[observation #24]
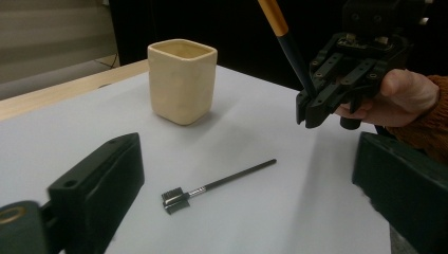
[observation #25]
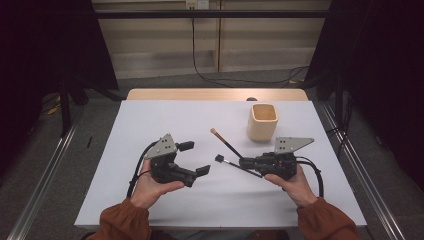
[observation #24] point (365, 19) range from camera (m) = 0.204
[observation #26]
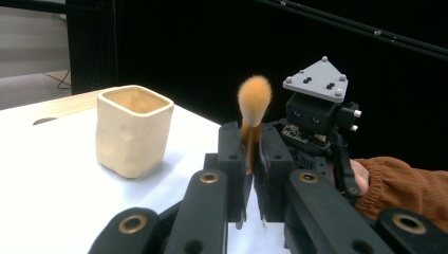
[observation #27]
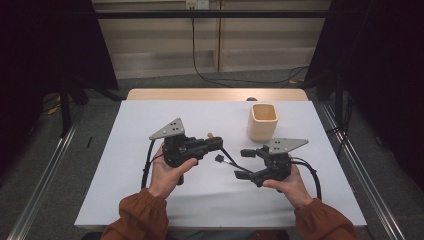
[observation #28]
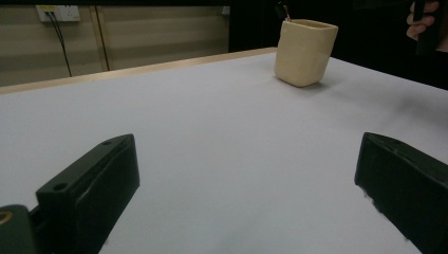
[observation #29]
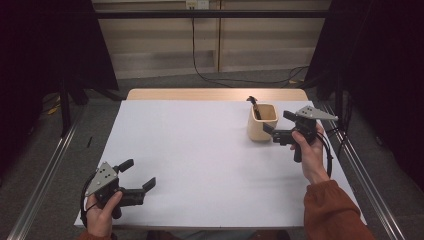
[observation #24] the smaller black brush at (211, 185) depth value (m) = 0.270
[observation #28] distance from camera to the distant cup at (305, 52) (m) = 0.405
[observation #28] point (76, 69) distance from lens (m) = 1.301
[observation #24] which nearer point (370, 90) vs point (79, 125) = point (370, 90)
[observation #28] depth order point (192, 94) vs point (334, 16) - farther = point (334, 16)
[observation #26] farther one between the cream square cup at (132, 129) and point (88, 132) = point (88, 132)
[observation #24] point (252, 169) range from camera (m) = 0.301
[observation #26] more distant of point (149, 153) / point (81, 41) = point (81, 41)
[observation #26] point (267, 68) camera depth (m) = 1.007
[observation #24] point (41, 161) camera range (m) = 0.270
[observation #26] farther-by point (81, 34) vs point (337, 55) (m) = 0.252
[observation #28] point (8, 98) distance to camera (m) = 0.331
